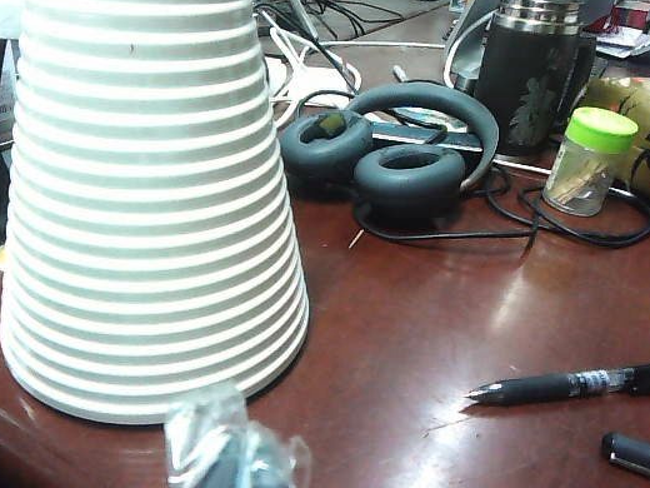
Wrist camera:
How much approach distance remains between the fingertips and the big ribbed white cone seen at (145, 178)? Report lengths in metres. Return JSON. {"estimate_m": 0.149}
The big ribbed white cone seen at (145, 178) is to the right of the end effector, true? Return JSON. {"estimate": false}
